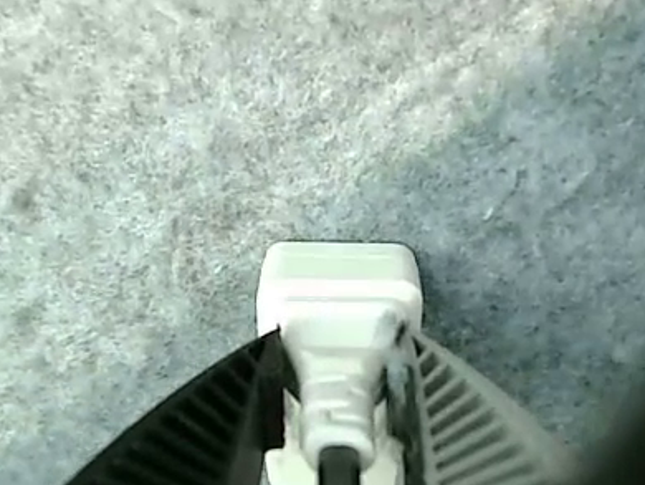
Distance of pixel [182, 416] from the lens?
Pixel [182, 416] sits about 10.3 cm away.
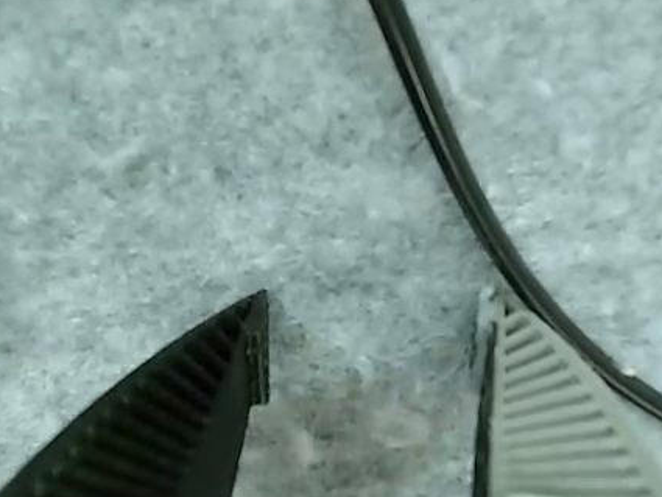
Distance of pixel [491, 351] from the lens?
Pixel [491, 351] sits about 10.9 cm away.
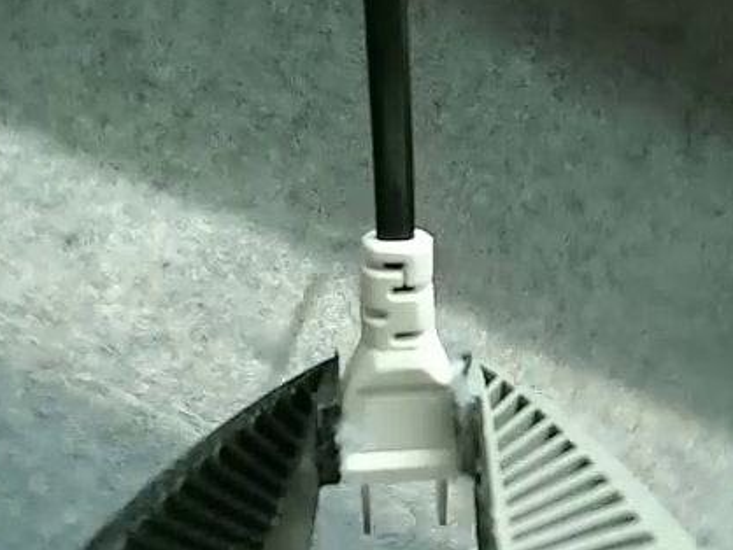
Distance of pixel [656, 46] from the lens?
Pixel [656, 46] sits about 35.3 cm away.
